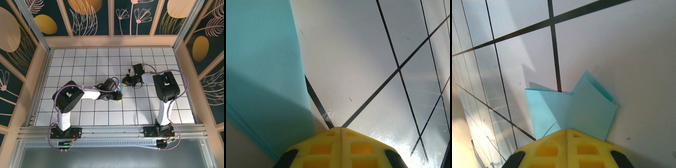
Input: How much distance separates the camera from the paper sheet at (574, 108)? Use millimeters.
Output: ~83 millimeters
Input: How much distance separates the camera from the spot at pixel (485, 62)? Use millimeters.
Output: ~191 millimeters
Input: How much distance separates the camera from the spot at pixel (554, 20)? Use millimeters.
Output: ~78 millimeters
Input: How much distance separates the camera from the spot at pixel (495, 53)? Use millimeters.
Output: ~157 millimeters
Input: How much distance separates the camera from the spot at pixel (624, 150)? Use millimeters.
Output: ~67 millimeters
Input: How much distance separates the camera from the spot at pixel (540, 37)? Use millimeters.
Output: ~91 millimeters
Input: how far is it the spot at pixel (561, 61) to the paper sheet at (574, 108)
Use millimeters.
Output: ~29 millimeters
